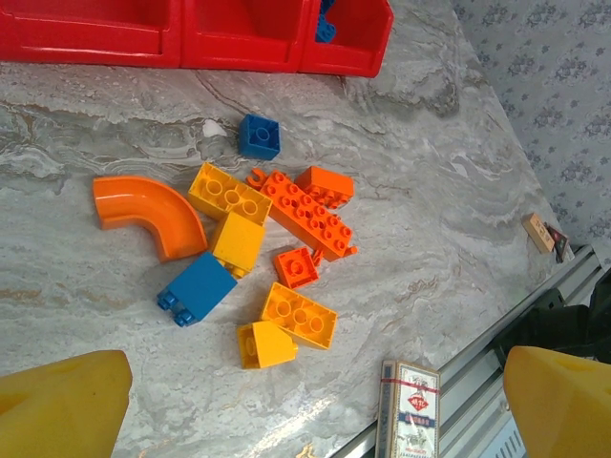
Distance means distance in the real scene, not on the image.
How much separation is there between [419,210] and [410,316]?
0.13 metres

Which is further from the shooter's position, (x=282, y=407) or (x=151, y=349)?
(x=282, y=407)

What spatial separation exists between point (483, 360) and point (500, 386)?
0.121 feet

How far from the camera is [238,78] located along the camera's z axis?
368 millimetres

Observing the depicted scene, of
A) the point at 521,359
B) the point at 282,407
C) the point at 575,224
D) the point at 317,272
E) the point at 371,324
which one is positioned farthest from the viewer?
the point at 575,224

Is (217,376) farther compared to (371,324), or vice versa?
(371,324)

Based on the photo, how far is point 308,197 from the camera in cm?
33.9

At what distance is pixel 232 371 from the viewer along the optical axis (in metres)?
0.28

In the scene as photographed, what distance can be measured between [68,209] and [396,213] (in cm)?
31.8

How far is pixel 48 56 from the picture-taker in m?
0.25

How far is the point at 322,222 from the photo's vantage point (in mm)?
343

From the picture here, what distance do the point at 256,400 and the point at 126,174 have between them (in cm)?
19.5

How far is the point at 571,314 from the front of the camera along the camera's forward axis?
450 mm

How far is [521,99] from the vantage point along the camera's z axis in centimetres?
71.8

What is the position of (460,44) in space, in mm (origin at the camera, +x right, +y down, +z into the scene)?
(274, -337, 674)

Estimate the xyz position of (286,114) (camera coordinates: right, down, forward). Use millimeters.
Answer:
(-24, -120, 388)

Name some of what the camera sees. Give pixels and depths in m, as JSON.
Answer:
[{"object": "patterned card box", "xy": [411, 409], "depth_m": 0.329}, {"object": "blue block", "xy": [198, 289], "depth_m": 0.250}]

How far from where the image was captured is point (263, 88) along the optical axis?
14.99 inches
